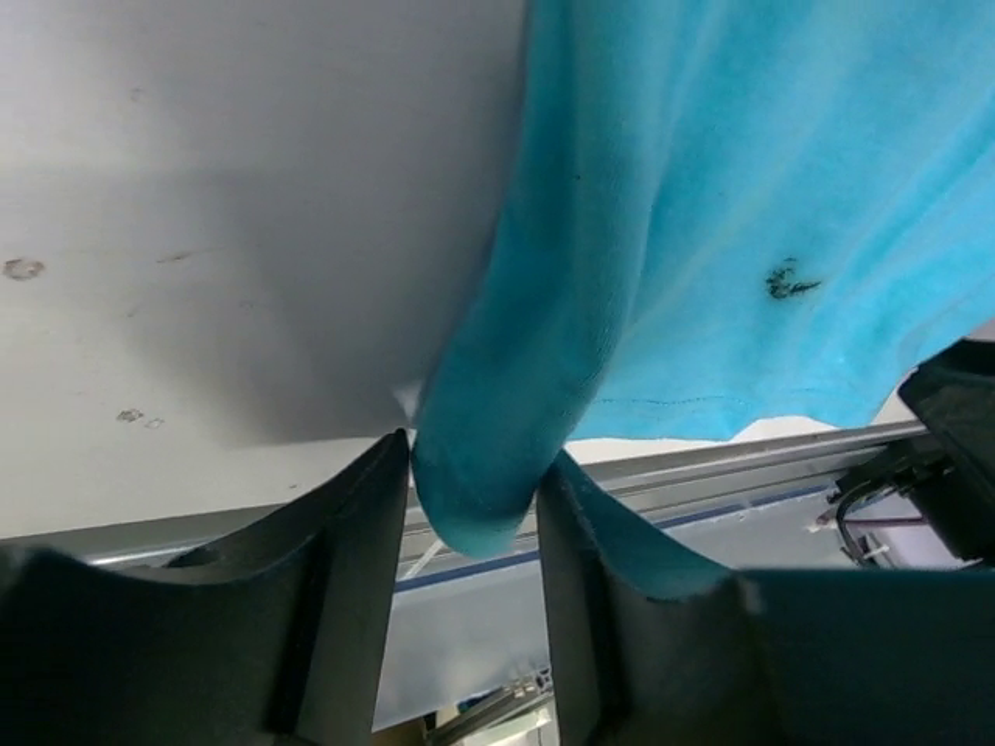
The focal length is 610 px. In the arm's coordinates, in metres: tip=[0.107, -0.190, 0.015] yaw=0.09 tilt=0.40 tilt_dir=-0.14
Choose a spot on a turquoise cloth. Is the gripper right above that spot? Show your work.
Turquoise cloth: pixel (748, 226)
Where the gripper would land: (471, 449)
Error right in the image ≈ 0.066 m
Error up in the image ≈ 0.045 m
Image right, in the arm's axes = (cos(yaw), sin(yaw)) = (cos(0.09), sin(0.09)) = (0.996, 0.090)
Image up, in the arm's axes = (-sin(yaw), cos(yaw)) = (-0.090, 0.996)
Move = error right * image right + error up * image up = 0.066 * (0.996, 0.090) + 0.045 * (-0.090, 0.996) = (0.062, 0.051) m
New position = tip + move = (0.107, -0.190) + (0.062, 0.051) = (0.169, -0.139) m
Length of the move = sqrt(0.062^2 + 0.051^2) = 0.080 m
Lined up (within 0.02 m)? 0.080 >= 0.02, so no
